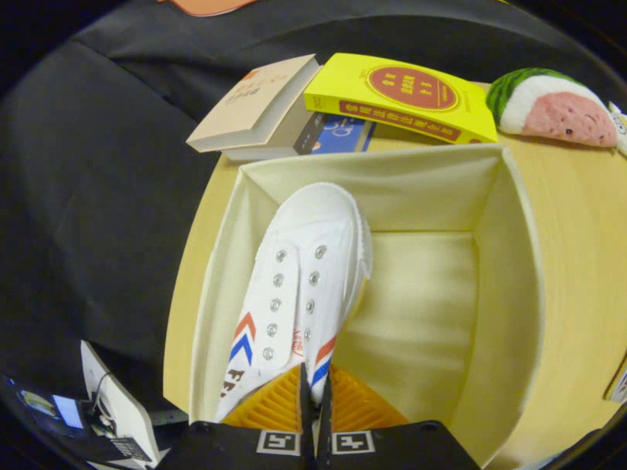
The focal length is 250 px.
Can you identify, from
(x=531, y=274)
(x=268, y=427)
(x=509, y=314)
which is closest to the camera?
(x=268, y=427)

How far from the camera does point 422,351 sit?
20.5cm

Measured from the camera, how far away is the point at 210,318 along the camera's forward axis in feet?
0.465

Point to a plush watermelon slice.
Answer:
(555, 109)

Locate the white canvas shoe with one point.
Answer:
(304, 283)

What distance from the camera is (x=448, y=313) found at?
21.3 cm

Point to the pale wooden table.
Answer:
[594,213]

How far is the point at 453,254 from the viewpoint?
239 millimetres

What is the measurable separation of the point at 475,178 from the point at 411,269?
0.478 ft

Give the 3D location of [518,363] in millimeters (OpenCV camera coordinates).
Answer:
(111, 76, 80)

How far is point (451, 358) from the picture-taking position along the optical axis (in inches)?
7.41

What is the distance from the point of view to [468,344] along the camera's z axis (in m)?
0.188

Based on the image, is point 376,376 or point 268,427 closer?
point 268,427

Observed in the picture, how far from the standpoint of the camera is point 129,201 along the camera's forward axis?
1.811ft

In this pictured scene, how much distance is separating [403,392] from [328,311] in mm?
174

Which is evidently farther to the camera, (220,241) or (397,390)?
(397,390)

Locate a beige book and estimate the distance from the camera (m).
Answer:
(253,105), 0.318 m

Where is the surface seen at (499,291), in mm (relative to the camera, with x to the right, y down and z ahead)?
(137, 44, 141)

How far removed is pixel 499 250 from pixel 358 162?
12.3 cm

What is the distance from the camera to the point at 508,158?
0.103m

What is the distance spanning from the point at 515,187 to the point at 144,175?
78.9 centimetres

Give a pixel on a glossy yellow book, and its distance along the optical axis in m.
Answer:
[400, 97], 0.272 m

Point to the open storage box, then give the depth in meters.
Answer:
[509,283], 0.121 meters
